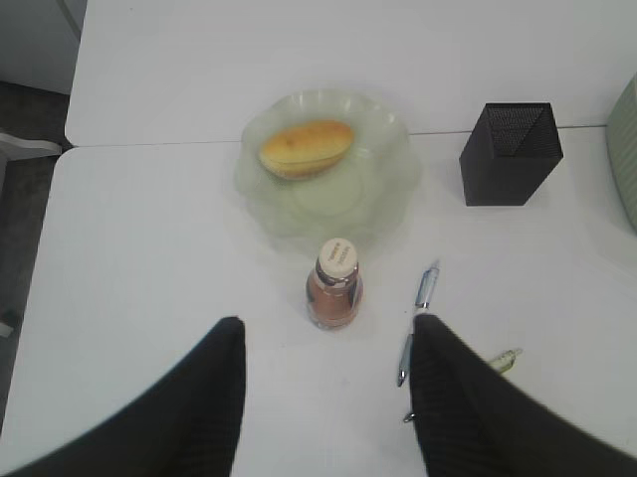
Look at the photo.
Give me the range from the camera to the surface at (127, 220). Give it in inches. Tell me briefly.
Around 24 inches.
Determine whether the surface at (606, 16) is located at a distance greater than 20 inches from the camera.
yes
what depth is the surface at (357, 293) at
Give it in inches. Tell me briefly.
Estimated at 18 inches.
Along the viewing direction, how far away is the surface at (521, 209)? Give it in inches. Answer in a sentence.
The camera is 24 inches from the surface at (521, 209).
Depth to the surface at (231, 79), please. Give it in inches. Tell me briefly.
27 inches or so.
Quick one: depth of the surface at (160, 365)? Give it in inches. Tell me briefly.
About 21 inches.
Roughly how far is the surface at (521, 209) from the surface at (357, 293) in the actual scene? Give it in inches. Answer in a sentence.
It comes to 10 inches.
